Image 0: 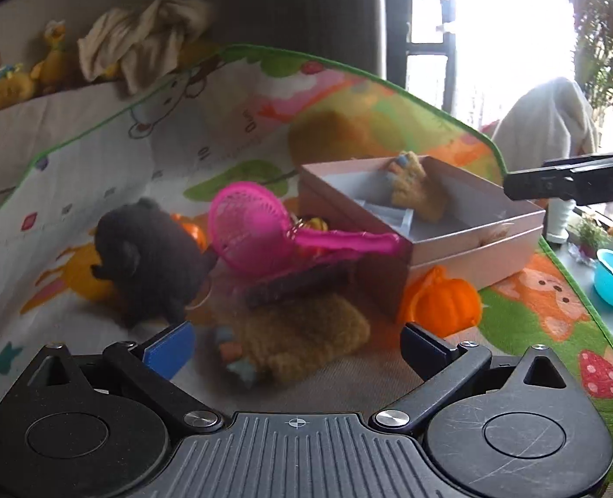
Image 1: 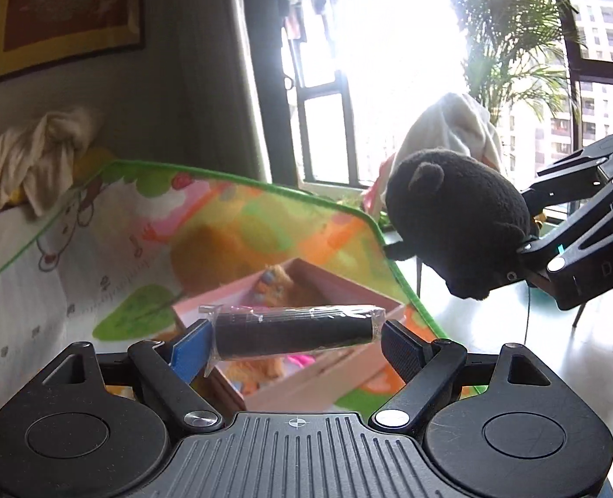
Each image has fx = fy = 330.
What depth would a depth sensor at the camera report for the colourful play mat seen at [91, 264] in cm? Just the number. 56.4
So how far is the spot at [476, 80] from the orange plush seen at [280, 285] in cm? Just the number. 189.4
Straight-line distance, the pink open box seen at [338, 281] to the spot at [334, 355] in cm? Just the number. 14.5
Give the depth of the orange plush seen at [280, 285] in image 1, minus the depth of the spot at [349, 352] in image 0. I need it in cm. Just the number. 22.9
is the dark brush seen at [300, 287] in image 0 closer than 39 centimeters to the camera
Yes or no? Yes
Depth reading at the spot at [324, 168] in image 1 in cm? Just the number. 331.3
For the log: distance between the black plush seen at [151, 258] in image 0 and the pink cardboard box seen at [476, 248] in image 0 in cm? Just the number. 23.6
